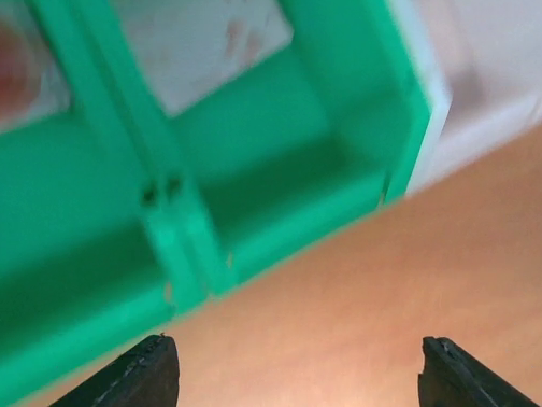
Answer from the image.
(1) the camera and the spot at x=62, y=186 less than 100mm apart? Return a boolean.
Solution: false
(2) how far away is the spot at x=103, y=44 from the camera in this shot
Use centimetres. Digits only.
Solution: 14.7
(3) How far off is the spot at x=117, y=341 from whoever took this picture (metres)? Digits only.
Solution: 0.187
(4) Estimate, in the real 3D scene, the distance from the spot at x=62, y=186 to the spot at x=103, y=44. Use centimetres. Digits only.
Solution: 9.2
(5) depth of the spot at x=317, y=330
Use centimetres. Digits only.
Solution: 25.2
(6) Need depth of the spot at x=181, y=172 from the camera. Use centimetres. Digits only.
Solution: 15.2
